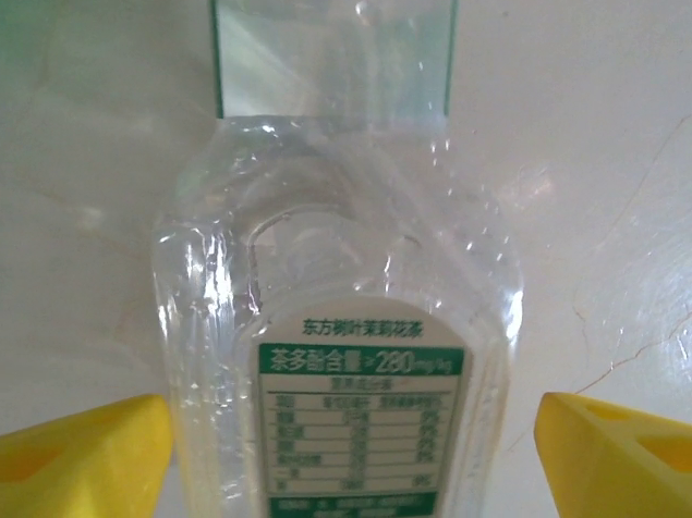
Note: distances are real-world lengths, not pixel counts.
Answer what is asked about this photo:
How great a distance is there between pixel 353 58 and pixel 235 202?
43mm

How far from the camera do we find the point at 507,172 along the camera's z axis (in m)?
0.116

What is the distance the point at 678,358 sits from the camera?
0.499ft

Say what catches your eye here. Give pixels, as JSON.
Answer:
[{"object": "clear bottle", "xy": [335, 323]}]

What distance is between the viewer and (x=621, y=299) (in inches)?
5.44

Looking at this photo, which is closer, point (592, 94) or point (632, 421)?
point (632, 421)

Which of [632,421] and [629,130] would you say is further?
[629,130]

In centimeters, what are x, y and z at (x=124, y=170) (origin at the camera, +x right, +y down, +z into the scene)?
(-5.1, -2.1, 9.9)

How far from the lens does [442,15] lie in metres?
0.099

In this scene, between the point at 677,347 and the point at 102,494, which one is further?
the point at 677,347

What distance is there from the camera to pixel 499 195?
11.8cm

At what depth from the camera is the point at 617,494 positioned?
0.222 ft

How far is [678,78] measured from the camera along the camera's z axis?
11.5 cm

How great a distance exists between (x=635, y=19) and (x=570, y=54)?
0.019 meters

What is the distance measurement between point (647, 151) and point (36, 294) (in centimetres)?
16.8

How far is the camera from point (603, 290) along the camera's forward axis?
13.5 centimetres

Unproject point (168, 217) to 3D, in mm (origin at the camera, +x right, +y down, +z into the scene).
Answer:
(-43, -10, 103)

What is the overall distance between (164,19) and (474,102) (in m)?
0.074
